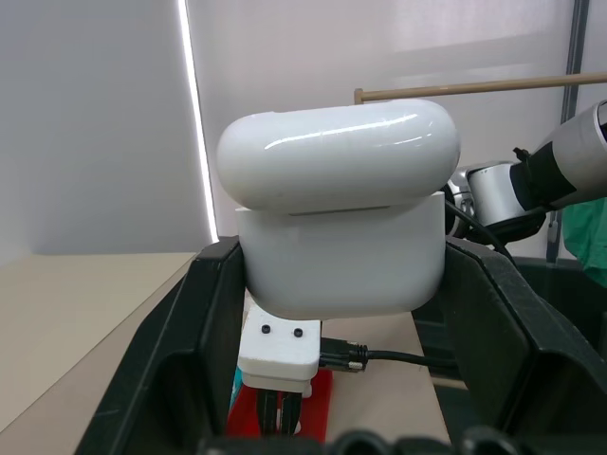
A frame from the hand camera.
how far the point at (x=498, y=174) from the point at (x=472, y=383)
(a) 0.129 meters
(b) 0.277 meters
b
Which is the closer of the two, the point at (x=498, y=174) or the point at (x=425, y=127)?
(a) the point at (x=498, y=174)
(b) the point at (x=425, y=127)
b
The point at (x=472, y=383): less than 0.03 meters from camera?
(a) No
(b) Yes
a
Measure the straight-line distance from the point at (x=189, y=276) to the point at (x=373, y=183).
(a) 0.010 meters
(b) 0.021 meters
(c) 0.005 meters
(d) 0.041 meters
d
